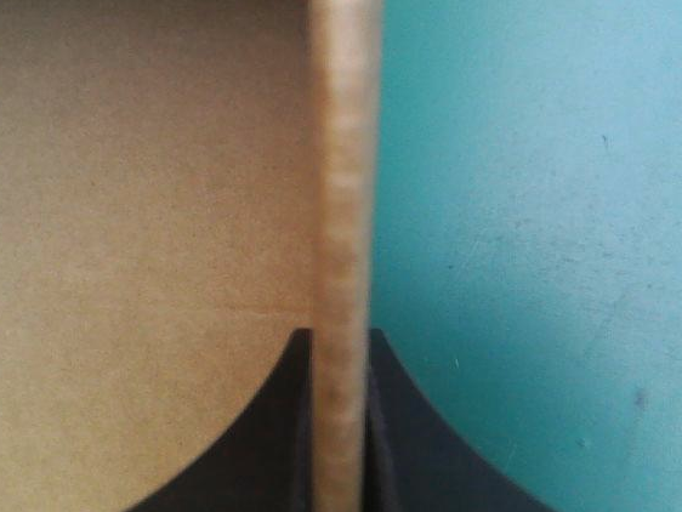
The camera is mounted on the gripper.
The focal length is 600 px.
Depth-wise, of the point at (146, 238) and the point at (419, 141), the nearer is the point at (146, 238).
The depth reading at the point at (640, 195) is 34.1cm.
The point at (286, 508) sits 6.5cm from the camera.
